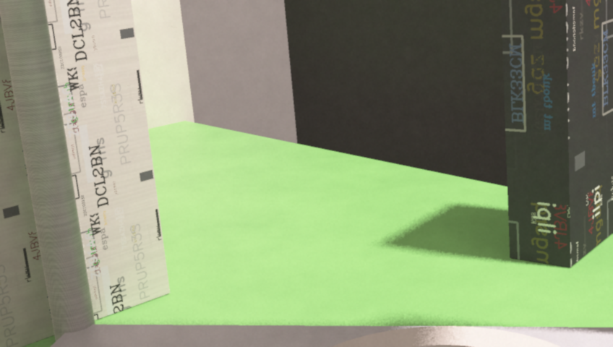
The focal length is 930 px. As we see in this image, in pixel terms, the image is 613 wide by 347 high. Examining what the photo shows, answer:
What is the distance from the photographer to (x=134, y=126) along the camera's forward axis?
0.526 meters

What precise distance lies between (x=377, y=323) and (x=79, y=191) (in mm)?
176

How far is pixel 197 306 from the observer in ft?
1.756

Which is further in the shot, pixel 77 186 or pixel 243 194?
pixel 243 194

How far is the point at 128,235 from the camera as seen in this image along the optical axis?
533 millimetres

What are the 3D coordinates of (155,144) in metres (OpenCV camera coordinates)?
(-0.157, -0.031, 0.975)

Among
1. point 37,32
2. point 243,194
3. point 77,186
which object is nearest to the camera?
point 37,32

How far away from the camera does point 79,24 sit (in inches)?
19.50

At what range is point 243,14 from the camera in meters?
3.743

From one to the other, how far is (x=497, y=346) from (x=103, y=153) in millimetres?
275

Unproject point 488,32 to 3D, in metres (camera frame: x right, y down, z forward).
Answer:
(0.179, -0.139, 0.919)

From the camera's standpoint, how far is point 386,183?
2.465 ft

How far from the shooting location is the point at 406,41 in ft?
3.324

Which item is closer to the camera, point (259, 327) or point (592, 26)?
point (259, 327)

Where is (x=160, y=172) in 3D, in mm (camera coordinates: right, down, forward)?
(-134, -1, 854)

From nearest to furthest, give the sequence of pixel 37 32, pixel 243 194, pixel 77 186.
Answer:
pixel 37 32, pixel 77 186, pixel 243 194

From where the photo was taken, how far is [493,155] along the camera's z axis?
3.116 feet

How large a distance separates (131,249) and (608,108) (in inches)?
11.67

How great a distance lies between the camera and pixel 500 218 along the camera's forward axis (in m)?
0.639

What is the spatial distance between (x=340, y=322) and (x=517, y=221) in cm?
13.2

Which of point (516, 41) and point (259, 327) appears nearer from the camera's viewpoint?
point (259, 327)

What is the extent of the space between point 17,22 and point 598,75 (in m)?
0.325

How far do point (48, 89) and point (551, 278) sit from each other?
11.50 inches
